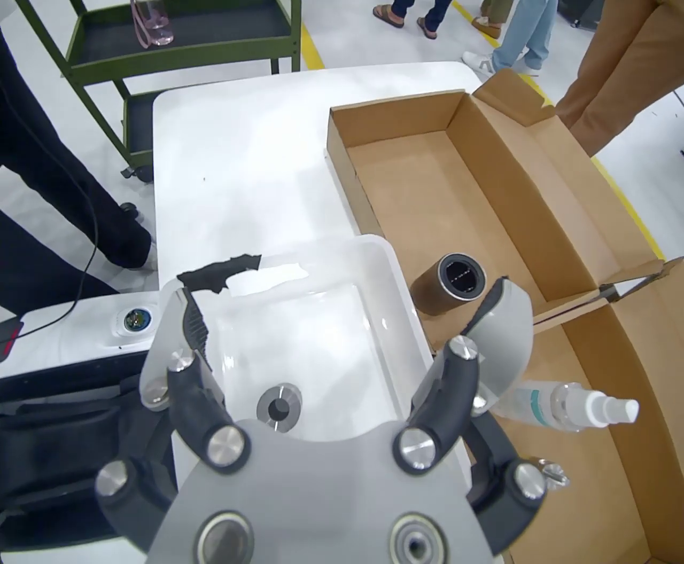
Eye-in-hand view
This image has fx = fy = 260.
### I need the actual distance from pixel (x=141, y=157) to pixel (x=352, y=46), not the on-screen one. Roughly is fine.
145 cm

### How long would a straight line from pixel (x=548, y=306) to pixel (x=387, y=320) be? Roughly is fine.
19 cm

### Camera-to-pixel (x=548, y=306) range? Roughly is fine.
27 cm

